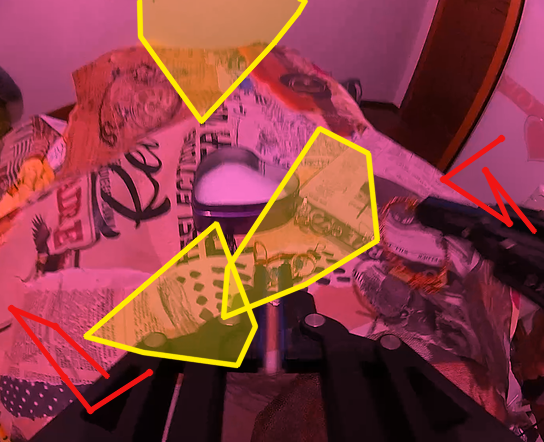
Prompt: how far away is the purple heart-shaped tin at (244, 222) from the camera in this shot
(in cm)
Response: 20.2 cm

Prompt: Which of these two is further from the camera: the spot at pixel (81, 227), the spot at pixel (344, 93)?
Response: The spot at pixel (344, 93)

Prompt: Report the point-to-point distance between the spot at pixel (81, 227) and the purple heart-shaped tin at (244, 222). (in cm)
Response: 17.8 cm

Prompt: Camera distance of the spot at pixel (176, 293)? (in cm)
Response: 16.5 cm

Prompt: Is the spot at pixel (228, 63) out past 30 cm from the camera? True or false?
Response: True

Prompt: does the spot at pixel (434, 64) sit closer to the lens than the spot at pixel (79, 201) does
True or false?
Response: False

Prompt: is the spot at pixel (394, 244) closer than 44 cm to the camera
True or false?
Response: True

